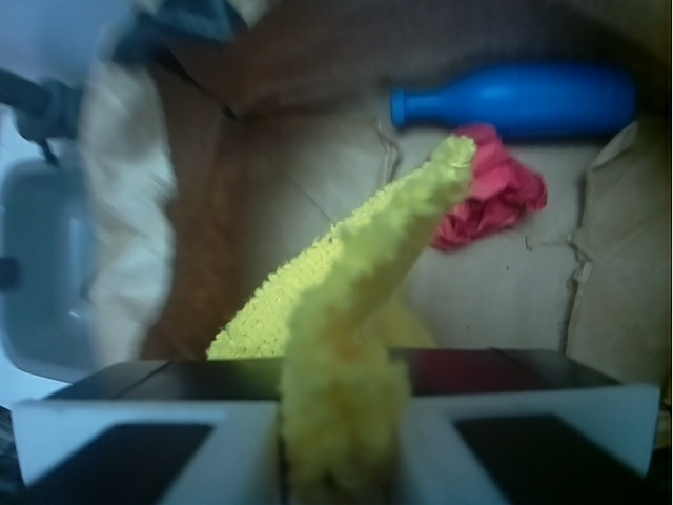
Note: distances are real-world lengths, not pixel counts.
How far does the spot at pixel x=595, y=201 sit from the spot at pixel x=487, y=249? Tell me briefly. Best guess: 59 millimetres.
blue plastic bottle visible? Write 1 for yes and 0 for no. 1
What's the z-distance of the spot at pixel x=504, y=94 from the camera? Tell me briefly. 161 millimetres from the camera.
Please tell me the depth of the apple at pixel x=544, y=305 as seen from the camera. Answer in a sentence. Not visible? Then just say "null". null
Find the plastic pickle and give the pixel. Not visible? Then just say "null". null
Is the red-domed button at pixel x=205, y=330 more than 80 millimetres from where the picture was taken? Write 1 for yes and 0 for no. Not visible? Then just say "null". null
